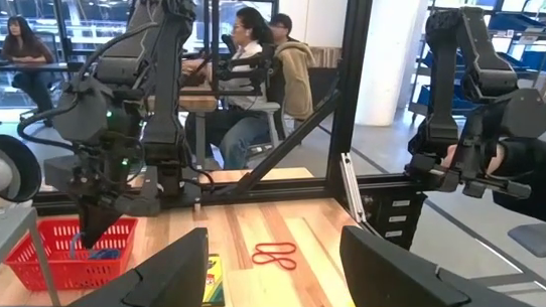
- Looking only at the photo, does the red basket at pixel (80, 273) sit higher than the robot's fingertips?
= no
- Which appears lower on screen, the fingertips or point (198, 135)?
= the fingertips
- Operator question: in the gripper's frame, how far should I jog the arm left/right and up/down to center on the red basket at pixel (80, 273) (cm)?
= 23.8 left, 20.5 down
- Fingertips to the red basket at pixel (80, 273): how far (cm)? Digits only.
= 41.4
